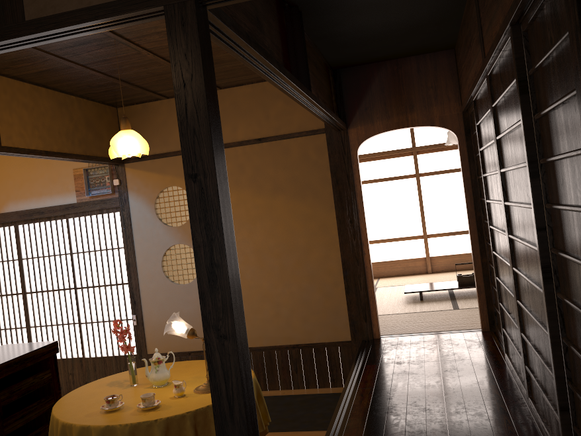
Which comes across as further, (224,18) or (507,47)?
(507,47)

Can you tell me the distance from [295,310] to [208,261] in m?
4.04

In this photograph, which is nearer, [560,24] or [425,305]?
[560,24]

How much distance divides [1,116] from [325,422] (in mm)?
3483

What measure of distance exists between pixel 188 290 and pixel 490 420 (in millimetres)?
3431

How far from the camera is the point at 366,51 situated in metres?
5.04

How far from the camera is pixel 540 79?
2.41 metres

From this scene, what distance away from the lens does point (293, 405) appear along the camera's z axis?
533 cm

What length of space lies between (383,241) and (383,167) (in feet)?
14.5

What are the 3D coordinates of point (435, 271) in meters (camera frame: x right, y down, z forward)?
(2.35, 0.87, 9.58)

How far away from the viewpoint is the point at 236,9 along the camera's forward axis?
2.60 m

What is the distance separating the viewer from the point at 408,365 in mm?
4616

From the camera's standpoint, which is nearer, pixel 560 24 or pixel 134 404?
pixel 560 24

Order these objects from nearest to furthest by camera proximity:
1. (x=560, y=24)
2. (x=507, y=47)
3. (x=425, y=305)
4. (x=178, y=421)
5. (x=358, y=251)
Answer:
(x=560, y=24), (x=507, y=47), (x=178, y=421), (x=358, y=251), (x=425, y=305)

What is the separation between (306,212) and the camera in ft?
18.7

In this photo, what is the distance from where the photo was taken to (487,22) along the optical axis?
10.5 ft

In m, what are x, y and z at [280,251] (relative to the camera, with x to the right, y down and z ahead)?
(-0.09, 0.33, 5.77)

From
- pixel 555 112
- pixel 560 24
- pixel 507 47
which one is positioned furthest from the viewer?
pixel 507 47

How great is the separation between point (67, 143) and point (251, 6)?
291 cm

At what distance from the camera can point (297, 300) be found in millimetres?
5752

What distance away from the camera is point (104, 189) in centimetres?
614

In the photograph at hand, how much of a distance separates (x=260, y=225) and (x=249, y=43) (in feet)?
11.6

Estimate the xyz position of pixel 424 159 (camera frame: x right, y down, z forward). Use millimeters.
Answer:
(3111, -1370, 13678)
